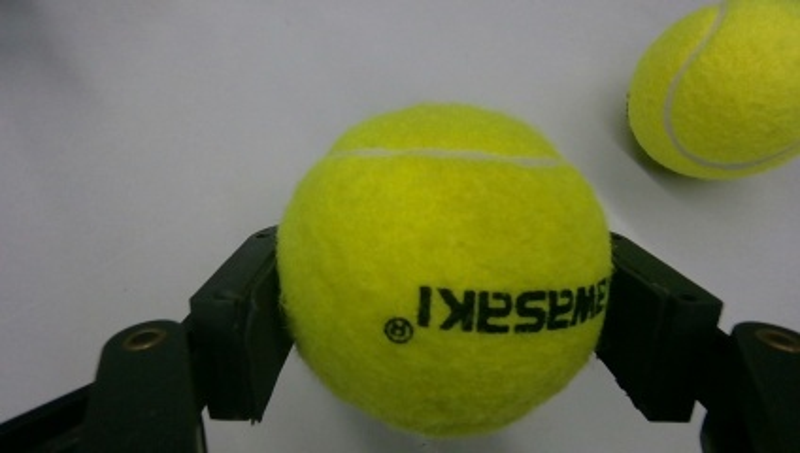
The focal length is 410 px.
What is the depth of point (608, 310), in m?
0.085
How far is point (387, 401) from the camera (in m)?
0.067
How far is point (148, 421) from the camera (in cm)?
4.9
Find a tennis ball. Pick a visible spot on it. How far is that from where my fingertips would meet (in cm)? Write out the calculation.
Where the fingertips would meet: pixel (431, 250), depth ~ 11.2 cm
Tennis ball: pixel (446, 250), depth ~ 6.0 cm
Ahead = object depth - fingertip depth = 6.0 - 11.2 = -5.2 cm
Right of the fingertips ~ -0.2 cm
Down from the fingertips ~ -0.3 cm
Total distance = sqrt(ahead**2 + right**2 + down**2) = sqrt((-5.2)**2 + (-0.2)**2 + (-0.3)**2) = 5.2 cm
